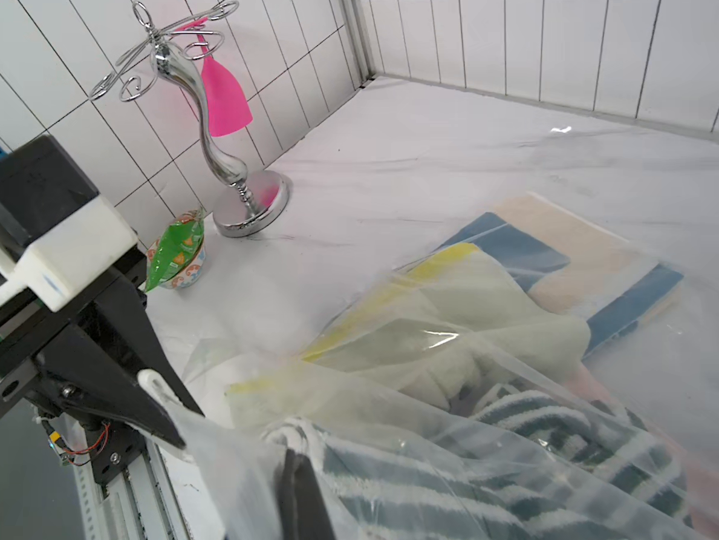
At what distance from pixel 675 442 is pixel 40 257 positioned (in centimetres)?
45.1

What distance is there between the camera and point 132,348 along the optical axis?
0.617 feet

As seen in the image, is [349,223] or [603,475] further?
[349,223]

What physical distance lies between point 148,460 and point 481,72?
75.3 cm

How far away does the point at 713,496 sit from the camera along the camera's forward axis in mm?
351

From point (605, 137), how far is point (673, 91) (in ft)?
0.252

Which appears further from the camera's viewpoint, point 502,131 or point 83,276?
point 502,131

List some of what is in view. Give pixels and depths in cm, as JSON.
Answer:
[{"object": "pink cup", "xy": [226, 101], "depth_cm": 64.6}, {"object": "green packet", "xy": [176, 246], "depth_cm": 54.5}, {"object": "shiny silver rack", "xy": [191, 75], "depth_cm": 54.6}]

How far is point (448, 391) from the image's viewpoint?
416 millimetres

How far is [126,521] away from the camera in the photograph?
0.420m

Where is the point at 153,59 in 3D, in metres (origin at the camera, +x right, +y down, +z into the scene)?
(-0.293, -0.278, 0.518)

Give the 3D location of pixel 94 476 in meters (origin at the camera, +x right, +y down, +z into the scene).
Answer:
(-0.324, 0.235, 0.452)

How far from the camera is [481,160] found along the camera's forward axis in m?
0.649

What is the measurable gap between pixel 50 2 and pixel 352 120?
1.784 feet

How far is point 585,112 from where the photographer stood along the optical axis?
655mm

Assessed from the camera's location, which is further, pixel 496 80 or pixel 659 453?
pixel 496 80

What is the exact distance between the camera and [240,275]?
0.624m

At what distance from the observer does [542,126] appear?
2.162ft
